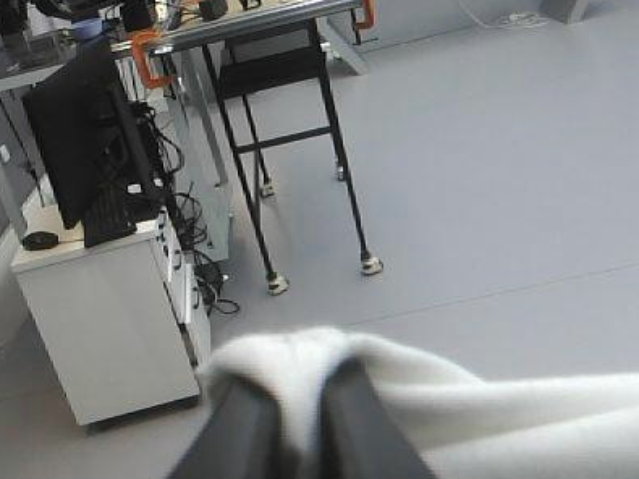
**Question:** Tell me the depth offset from the spot at (136, 415) to the spot at (275, 296). Round it.
**Answer:** About 0.5m

**Question:** How far does the spot at (402, 277) lie from the point of view of this shot? Round it.
**Answer:** About 3.0m

**Question:** The spot at (536, 178) or the spot at (311, 149): which one is nearer the camera?
**Answer:** The spot at (536, 178)

**Question:** depth from camera for the spot at (169, 308)
Round it.
**Answer:** About 2.4m

**Question:** depth from camera for the spot at (295, 54)
Round it.
**Answer:** About 3.2m

